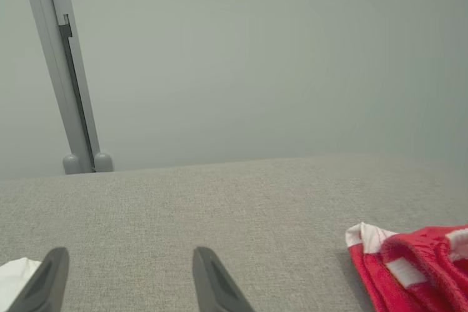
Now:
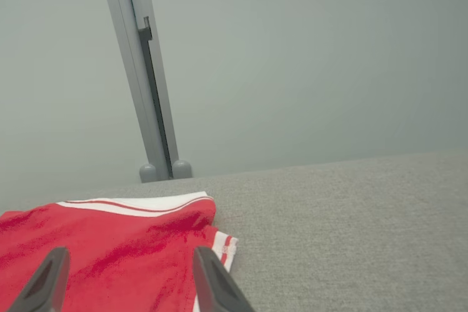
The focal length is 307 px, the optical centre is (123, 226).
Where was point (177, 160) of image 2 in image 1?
[98, 152]
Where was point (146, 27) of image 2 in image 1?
[66, 24]
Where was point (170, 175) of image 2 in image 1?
[92, 166]
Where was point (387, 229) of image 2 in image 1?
[235, 218]
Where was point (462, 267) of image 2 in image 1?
[277, 245]
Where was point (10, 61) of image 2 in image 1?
out of view
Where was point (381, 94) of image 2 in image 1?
[265, 105]
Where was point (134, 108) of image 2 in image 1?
[56, 101]
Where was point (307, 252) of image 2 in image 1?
[178, 236]
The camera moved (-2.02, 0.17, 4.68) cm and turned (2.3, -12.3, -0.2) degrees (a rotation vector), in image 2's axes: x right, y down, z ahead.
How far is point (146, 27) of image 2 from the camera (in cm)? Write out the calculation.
In image 1: (66, 24)
Lens distortion: small
Corrected for the turn = (66, 24) rotated by (-2.3, 12.3, 0.2) degrees = (134, 44)
Parallax in y = 44 - 27 = 17 px
Pixels from centre = 44 - 226 = -182 px
Depth = (focal length * move down - pixels from centre * move ahead) / parallax = (307 * 0.17 - (-182) * 4.68) / 17 = (52.19 - (-851.76)) / 17 = 903.95 / 17 = 53.2 cm
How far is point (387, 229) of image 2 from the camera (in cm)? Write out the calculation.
In image 1: (235, 218)
Lens distortion: too large to triangulate
Depth by eye: about 20.3 cm
